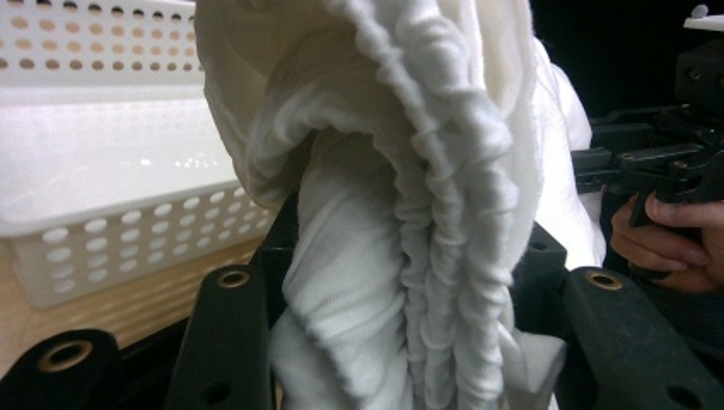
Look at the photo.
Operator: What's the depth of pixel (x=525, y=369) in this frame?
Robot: It's roughly 6.3 centimetres from the lens.
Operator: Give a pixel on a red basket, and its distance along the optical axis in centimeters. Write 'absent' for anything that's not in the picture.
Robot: absent
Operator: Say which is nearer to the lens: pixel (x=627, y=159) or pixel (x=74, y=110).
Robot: Pixel (x=627, y=159) sits closer.
